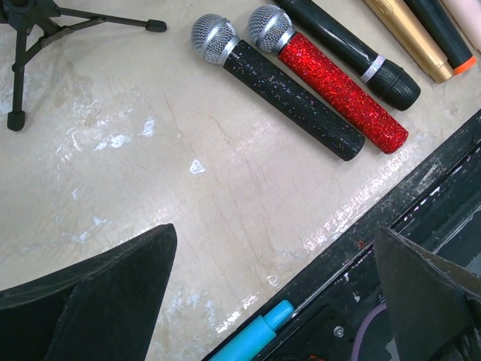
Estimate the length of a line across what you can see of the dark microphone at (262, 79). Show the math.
True size ≈ 23.0 cm
Edge pixels: (195, 22), (354, 157)
Size in pixels = √((354 - 195)² + (157 - 22)²) = 209 px
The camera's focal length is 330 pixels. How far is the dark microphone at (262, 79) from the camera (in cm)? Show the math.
Depth = focal length · true size / size in pixels = 330 · 23.0 / 209 = 36.3 cm
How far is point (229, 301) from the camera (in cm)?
40.0
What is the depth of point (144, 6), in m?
0.38
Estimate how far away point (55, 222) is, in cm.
36.1
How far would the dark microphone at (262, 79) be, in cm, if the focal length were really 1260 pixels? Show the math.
Depth = focal length · true size / size in pixels = 1260 · 23.0 / 209 = 138.7 cm
